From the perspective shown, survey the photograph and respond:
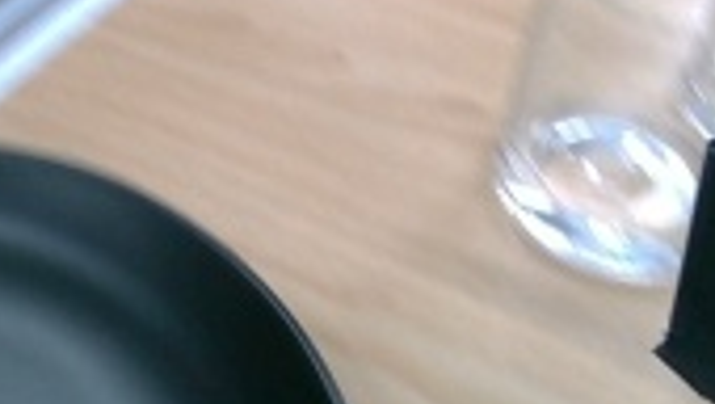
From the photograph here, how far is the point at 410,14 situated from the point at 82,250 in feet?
0.59

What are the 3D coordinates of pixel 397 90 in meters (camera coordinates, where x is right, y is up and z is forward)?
(0.012, 0.039, 0.322)

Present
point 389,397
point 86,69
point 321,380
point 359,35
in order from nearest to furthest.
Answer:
point 321,380 < point 389,397 < point 86,69 < point 359,35

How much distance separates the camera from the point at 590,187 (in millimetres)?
257

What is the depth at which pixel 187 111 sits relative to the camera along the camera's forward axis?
30.0cm

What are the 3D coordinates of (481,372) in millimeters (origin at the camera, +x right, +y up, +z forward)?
(29, -42, 248)

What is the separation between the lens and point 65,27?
323 mm

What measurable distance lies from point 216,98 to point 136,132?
3.2cm

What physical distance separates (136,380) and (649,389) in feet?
0.42

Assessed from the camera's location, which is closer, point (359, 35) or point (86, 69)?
point (86, 69)

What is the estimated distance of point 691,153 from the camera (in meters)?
0.24

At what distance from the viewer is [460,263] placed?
0.27m

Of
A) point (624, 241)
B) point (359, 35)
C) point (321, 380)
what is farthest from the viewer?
point (359, 35)

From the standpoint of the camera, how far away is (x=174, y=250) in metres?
0.21

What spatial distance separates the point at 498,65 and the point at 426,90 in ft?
0.10

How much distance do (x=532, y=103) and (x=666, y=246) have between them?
5.0 centimetres

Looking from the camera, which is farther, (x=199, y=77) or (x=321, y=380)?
(x=199, y=77)

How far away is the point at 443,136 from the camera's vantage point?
308 millimetres

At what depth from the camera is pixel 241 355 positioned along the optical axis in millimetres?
202

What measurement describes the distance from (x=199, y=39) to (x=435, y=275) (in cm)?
12.5

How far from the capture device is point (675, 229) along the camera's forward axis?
259 mm

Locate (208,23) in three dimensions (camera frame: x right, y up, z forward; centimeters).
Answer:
(-5.6, 6.7, 33.6)
